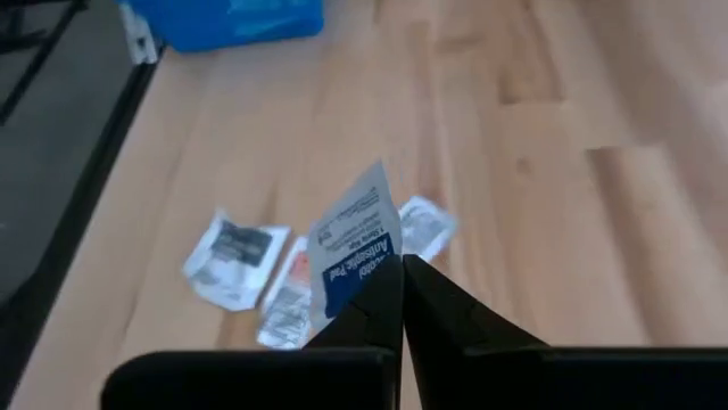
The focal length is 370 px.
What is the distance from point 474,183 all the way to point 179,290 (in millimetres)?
183

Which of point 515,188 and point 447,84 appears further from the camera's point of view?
point 447,84

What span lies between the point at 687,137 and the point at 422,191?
164 mm

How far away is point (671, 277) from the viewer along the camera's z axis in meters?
0.184

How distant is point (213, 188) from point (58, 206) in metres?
0.109

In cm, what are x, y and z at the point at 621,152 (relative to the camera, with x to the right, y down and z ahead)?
(15.2, -3.2, 22.2)

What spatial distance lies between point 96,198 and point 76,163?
0.138ft

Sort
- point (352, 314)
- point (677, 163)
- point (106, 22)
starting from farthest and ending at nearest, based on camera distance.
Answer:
point (106, 22), point (677, 163), point (352, 314)

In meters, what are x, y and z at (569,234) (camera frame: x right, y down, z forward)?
(0.109, 0.016, 0.200)

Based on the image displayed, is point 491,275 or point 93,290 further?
point 93,290

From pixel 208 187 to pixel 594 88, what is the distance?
266 millimetres

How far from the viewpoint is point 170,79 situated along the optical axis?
30.0 centimetres

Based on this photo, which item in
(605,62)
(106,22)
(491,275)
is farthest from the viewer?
(106,22)

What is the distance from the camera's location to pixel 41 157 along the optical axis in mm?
272

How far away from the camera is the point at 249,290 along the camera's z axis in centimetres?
20.1

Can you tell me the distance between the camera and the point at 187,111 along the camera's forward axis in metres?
0.279

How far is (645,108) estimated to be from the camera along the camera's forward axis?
0.772 ft

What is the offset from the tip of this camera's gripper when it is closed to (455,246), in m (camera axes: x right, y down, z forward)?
(0.037, 0.004, 0.095)

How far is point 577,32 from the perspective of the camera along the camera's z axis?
10.87 inches

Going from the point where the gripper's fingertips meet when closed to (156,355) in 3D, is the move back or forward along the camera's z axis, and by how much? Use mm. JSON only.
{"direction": "back", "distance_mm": 74}

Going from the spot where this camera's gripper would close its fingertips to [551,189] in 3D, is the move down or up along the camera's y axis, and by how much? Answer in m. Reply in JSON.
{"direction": "up", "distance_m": 0.028}

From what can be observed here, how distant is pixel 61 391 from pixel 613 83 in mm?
375

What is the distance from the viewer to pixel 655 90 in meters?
0.242

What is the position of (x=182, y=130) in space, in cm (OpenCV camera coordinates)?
(-13.8, -5.5, 27.1)

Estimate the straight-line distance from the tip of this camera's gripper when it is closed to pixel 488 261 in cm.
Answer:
10.4

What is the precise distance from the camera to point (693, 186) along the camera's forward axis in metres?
0.206
